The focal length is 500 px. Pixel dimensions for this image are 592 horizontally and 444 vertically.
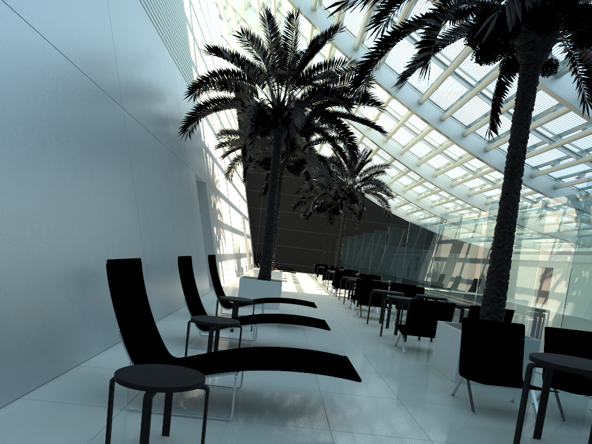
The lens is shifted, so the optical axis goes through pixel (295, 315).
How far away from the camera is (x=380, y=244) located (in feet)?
66.1

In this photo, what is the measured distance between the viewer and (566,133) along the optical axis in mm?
14555

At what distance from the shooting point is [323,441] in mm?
3754

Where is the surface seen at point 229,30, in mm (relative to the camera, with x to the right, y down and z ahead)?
(-3715, -15880, 28040)

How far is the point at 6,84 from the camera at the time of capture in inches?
166

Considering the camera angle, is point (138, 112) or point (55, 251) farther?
point (138, 112)

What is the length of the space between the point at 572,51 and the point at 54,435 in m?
8.46

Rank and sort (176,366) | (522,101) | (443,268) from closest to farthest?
(176,366), (522,101), (443,268)

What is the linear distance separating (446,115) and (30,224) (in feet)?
51.9

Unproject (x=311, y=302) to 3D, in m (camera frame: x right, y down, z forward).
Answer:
(0.30, -0.26, 9.87)

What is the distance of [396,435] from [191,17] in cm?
1698

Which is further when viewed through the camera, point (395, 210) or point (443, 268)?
point (395, 210)

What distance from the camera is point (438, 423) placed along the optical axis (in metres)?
4.53

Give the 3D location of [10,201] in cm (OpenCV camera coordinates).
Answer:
(-232, -93, 410)

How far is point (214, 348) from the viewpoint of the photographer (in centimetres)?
607

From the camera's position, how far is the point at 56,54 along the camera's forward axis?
534cm

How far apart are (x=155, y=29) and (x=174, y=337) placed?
290 inches

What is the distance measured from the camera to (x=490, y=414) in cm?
503

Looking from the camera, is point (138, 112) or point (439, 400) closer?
point (439, 400)

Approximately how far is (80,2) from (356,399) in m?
5.84

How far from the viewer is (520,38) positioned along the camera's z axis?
631cm

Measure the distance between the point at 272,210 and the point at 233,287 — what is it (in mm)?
5060

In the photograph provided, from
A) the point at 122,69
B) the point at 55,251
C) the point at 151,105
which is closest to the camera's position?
the point at 55,251
